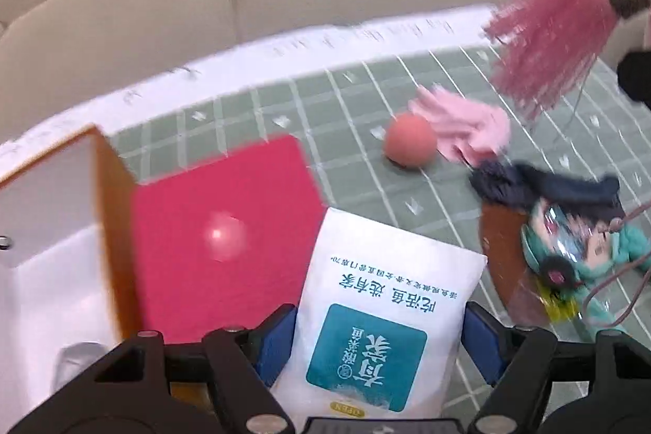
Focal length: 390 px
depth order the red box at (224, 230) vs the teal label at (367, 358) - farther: the red box
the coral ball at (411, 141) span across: 5.6 centimeters
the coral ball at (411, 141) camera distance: 37.5 centimeters
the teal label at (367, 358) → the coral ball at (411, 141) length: 27.4 centimeters
